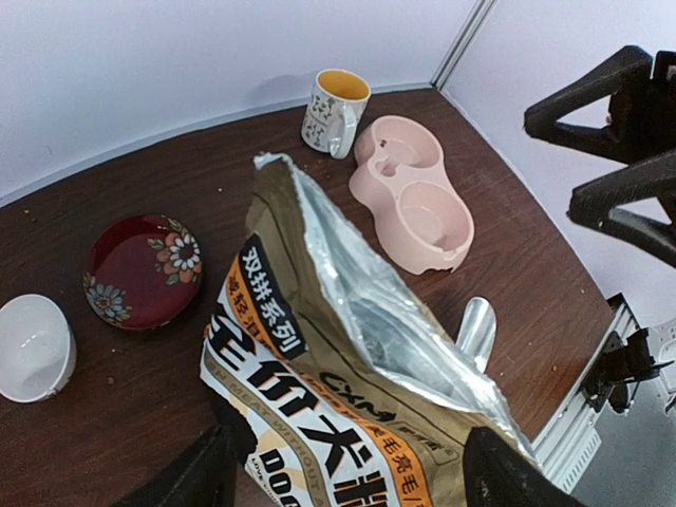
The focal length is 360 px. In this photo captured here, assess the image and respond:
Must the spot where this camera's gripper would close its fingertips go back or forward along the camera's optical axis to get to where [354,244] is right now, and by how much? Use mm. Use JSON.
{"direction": "forward", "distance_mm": 40}

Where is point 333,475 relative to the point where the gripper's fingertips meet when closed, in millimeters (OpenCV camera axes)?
(-10, 81, 105)

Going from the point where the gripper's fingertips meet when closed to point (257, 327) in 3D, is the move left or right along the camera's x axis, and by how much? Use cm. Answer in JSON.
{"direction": "left", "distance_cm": 4.8}

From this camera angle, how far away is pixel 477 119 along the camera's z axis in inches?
32.38

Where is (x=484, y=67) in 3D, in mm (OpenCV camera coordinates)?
(336, -483, 738)

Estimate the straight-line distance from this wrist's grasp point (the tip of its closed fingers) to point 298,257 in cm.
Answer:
7.4

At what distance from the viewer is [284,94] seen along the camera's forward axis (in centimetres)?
61.8

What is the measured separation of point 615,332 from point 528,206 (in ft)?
1.11

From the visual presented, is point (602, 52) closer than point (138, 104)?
No

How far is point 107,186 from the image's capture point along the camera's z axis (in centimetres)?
43.4

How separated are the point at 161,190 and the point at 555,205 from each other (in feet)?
2.66

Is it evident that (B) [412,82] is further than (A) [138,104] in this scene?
Yes

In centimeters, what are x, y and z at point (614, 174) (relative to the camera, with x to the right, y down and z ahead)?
(9.5, -3.2, 10.0)

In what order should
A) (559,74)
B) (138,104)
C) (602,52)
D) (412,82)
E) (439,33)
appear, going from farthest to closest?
(412,82), (439,33), (559,74), (602,52), (138,104)

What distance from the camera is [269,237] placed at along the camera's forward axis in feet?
0.50

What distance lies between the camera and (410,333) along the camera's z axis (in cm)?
13.6

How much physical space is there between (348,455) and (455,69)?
0.92m

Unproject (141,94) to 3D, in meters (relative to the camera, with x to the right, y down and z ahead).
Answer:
(-0.311, -0.255, 0.432)

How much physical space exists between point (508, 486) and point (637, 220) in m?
0.11

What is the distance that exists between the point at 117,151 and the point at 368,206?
418 mm

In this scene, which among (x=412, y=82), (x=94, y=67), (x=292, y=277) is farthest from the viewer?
(x=412, y=82)

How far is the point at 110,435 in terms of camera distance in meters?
0.30

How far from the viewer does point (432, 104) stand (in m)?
0.77

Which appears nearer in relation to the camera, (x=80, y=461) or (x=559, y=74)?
(x=80, y=461)

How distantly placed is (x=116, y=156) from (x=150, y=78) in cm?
13.4

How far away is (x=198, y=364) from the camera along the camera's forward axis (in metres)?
0.37

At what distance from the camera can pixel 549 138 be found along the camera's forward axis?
0.15 metres
